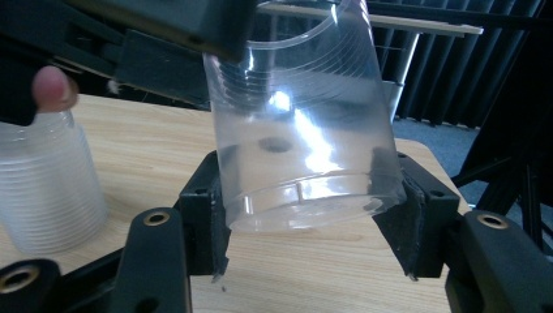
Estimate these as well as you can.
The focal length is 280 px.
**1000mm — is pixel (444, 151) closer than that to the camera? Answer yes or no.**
no

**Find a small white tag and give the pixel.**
There isn't a small white tag in this view.

